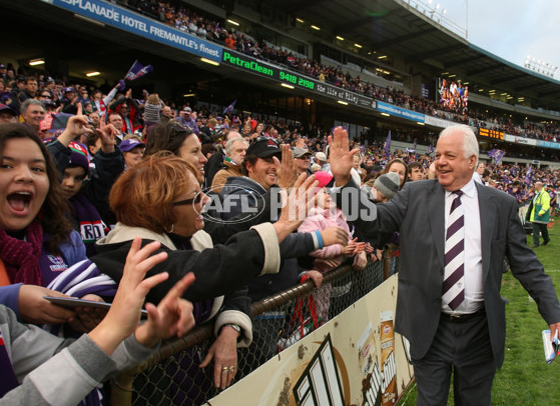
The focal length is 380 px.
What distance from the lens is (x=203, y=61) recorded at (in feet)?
62.2

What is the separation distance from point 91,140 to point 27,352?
368 cm

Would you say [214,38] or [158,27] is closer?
[158,27]

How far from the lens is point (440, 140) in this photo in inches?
110

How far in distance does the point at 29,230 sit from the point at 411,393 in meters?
3.70

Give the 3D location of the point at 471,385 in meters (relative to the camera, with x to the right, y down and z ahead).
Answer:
(1.27, 1.21, 2.52)

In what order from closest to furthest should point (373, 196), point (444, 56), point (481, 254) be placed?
point (481, 254)
point (373, 196)
point (444, 56)

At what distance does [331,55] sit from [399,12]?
6.26 metres

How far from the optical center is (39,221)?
186 cm

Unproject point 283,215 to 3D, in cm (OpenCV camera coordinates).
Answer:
(1, 5, 168)

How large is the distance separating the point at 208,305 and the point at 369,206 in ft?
4.41

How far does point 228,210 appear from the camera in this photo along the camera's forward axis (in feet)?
8.14

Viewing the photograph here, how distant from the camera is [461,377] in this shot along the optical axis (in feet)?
8.33

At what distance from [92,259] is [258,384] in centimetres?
92

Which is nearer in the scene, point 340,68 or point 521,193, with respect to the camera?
point 521,193

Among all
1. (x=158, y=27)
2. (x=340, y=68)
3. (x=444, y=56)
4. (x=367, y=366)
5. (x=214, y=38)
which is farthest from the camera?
(x=444, y=56)

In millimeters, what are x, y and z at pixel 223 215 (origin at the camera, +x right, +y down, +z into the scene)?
(-359, 81, 2469)

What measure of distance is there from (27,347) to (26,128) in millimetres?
1145

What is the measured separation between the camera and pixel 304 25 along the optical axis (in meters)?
31.1

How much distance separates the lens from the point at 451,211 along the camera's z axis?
8.72 feet

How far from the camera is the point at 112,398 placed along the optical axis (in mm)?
1268

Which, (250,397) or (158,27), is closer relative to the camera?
(250,397)

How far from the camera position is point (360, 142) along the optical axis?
107 feet
